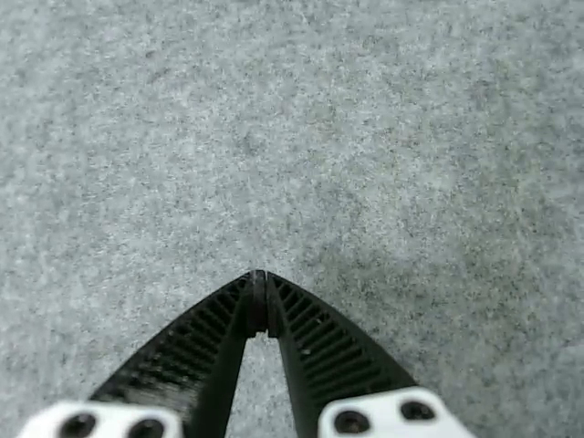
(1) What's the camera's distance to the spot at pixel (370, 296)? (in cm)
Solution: around 15.1 cm
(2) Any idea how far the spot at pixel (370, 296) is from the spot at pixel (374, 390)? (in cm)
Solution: around 7.2 cm
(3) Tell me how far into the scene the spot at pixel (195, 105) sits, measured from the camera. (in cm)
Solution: around 18.7 cm
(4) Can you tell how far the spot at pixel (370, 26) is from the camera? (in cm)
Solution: around 18.5 cm
